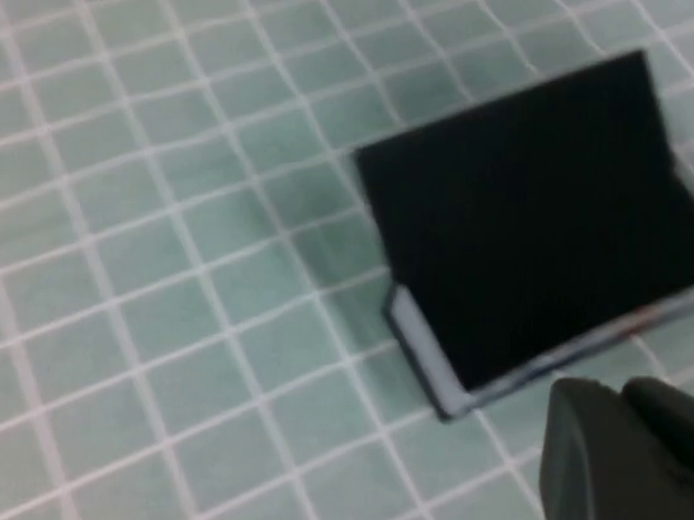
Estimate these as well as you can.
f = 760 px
depth at the spot at (x=475, y=22) = 495 millimeters
camera-to-spot at (x=268, y=105) distance = 453 millimeters
range to the spot at (x=145, y=263) = 396 millimeters
distance camera to the spot at (x=448, y=20) = 495 millimeters
